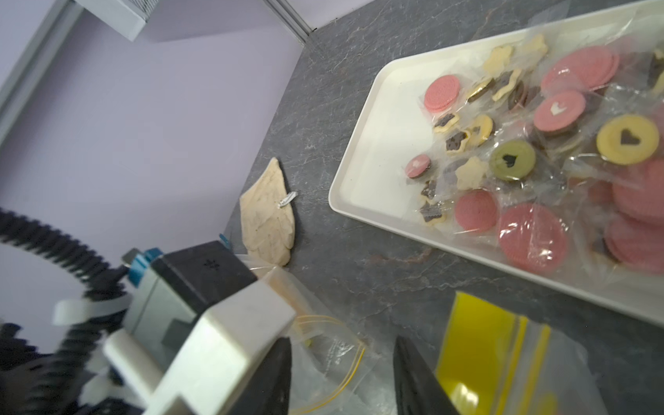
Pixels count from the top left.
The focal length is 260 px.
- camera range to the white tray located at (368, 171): 365 millimeters
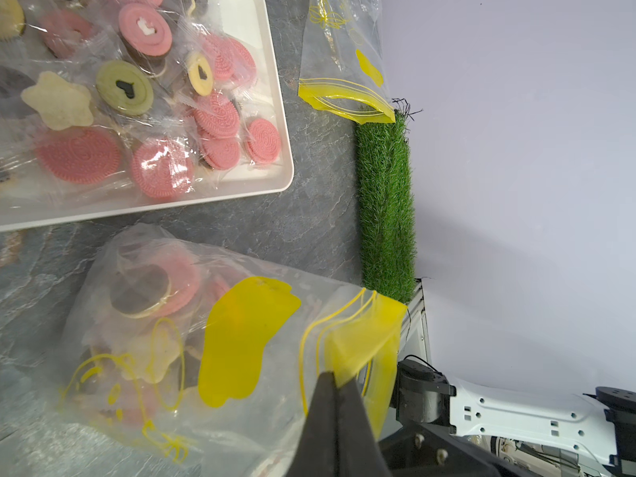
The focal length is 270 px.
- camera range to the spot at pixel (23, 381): 180 millimeters
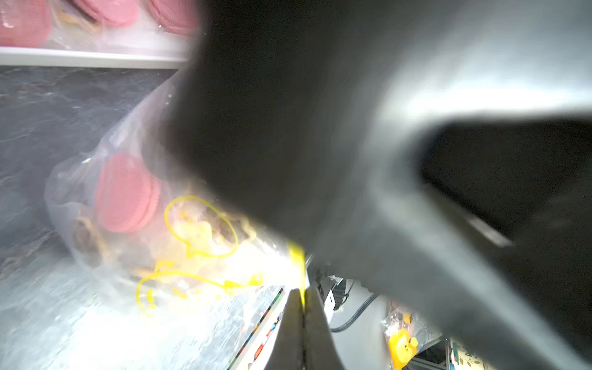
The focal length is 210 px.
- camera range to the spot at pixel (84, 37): 143 millimeters
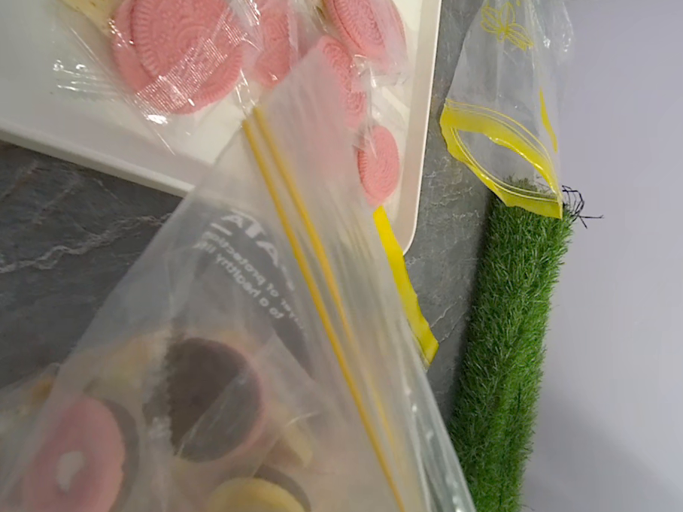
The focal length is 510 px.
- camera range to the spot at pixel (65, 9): 193 millimeters
